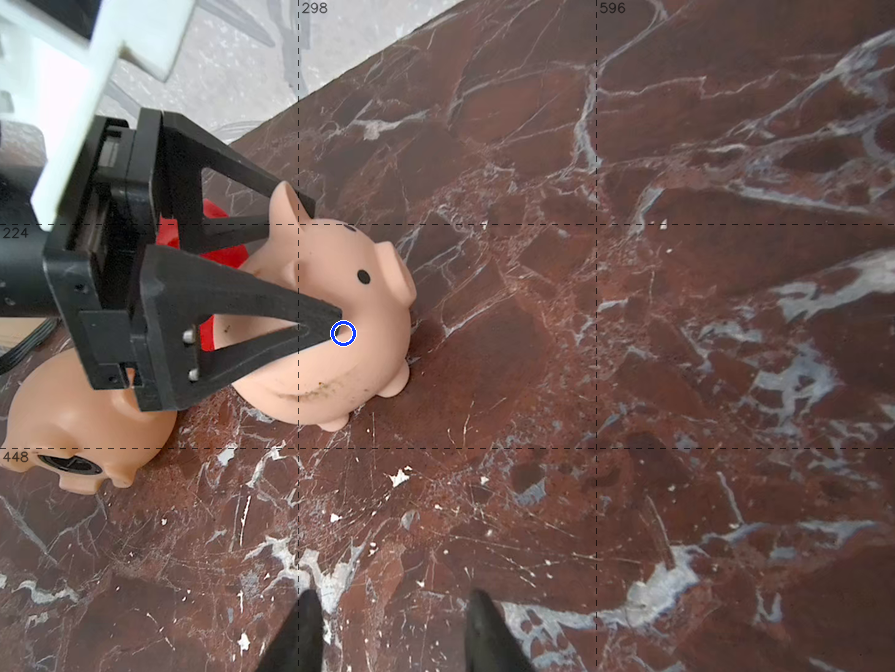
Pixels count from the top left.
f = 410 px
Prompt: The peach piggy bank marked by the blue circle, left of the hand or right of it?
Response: left

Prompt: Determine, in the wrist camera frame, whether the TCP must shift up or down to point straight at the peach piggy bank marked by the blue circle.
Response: up

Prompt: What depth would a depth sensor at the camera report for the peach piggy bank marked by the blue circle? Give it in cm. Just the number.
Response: 20.6

